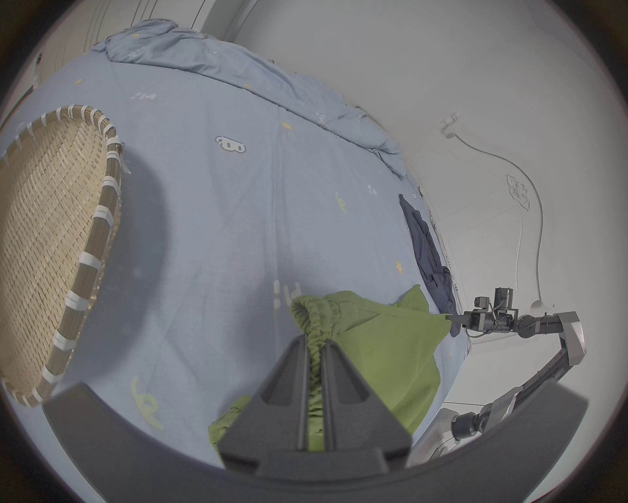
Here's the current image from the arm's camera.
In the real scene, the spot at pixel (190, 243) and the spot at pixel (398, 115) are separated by 196.4 centimeters, point to point.
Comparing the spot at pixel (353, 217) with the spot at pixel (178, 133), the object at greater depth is the spot at pixel (353, 217).
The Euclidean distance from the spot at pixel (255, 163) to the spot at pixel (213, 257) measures 17.2 centimeters.
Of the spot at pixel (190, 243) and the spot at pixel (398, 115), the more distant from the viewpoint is the spot at pixel (398, 115).
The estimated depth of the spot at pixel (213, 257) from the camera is 16.3 centimeters.
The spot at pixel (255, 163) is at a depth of 24.7 centimeters.
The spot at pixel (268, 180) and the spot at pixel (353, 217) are 19.4 centimeters apart.
